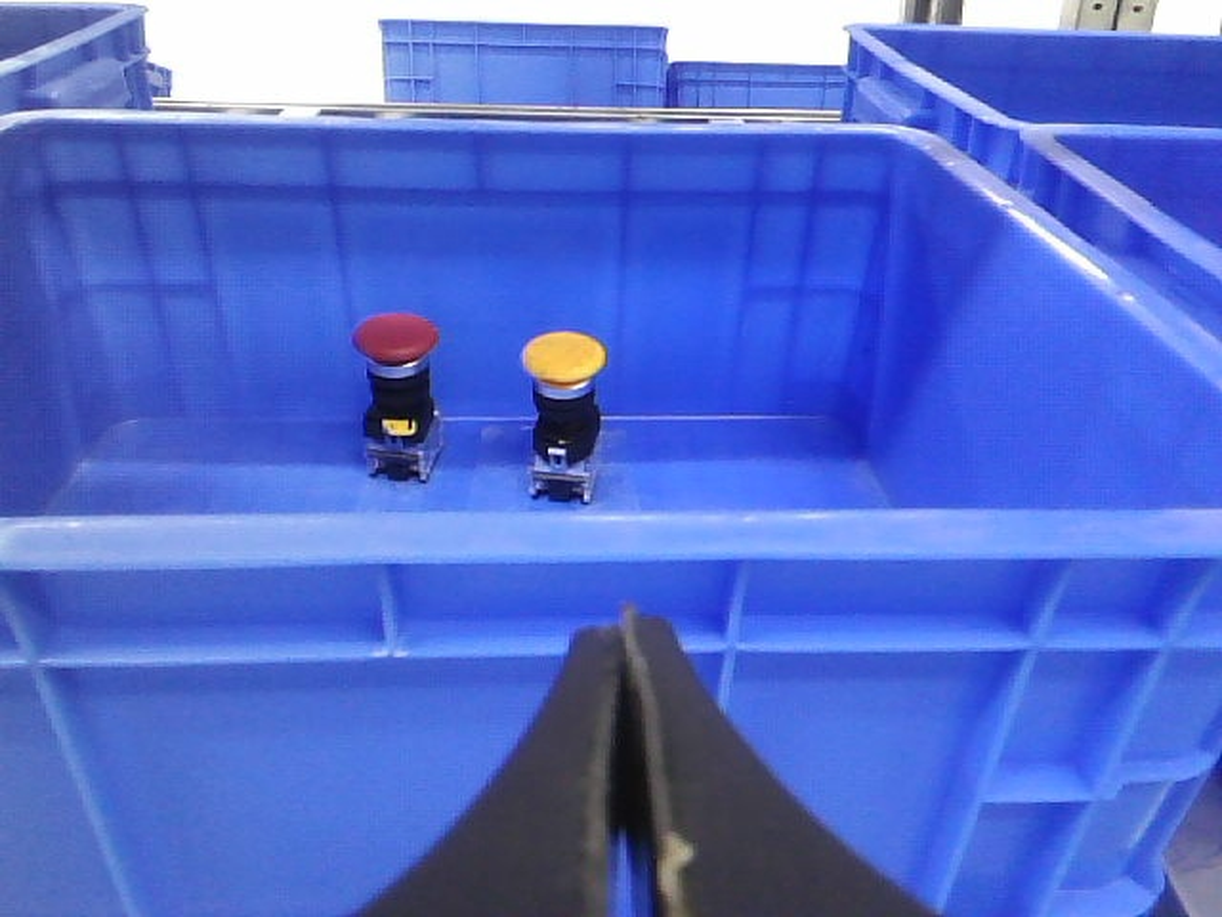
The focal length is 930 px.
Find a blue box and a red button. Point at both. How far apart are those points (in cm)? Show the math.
Blue box: at (434, 62), depth ≈ 111.3 cm
Red button: at (396, 339), depth ≈ 42.2 cm
Difference across the image ≈ 41.8 cm
Depth difference = 111.3 - 42.2 = 69.1 cm
Straight-line distance = sqrt(difference across the image^2 + depth difference^2) = sqrt(41.8^2 + 69.1^2) = 80.8 cm
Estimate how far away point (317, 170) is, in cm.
42.7
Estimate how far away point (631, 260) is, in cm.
45.7
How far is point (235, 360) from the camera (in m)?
0.474
